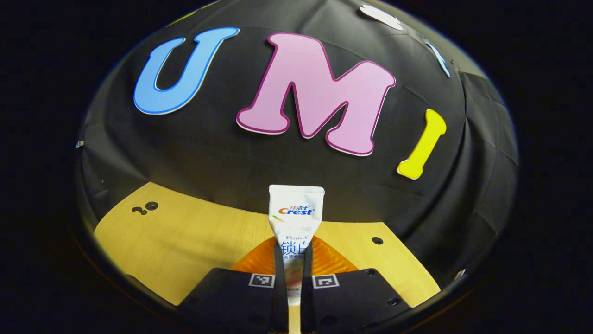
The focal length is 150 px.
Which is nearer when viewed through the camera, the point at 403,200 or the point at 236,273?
the point at 236,273

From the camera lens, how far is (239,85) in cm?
25.7

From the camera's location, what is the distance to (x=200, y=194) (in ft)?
1.432

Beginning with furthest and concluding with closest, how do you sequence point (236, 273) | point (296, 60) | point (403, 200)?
point (403, 200) → point (296, 60) → point (236, 273)

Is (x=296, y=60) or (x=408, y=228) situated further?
(x=408, y=228)

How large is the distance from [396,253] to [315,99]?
645 millimetres

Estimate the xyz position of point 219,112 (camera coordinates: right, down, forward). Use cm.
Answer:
(-17.6, -15.2, 28.6)

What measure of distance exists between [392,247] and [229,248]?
0.578 meters

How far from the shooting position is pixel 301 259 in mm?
104

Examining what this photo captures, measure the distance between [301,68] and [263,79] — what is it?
87 mm

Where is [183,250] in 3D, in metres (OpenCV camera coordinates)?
(-0.285, 0.229, 0.241)

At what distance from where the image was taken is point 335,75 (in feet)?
0.860

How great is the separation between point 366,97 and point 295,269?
39.5cm

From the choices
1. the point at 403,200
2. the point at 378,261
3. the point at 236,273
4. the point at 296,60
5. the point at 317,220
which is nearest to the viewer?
the point at 236,273

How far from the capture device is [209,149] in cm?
33.9

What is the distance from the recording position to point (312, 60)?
0.239 m

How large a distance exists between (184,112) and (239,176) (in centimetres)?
25.6

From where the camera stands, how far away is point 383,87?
27.7 centimetres

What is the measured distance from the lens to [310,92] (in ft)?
0.922

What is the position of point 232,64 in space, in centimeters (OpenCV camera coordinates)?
(-14.1, -26.7, 22.4)

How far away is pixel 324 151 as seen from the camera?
37.0cm

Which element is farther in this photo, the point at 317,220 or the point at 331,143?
the point at 331,143

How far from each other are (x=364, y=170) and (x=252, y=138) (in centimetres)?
33.1
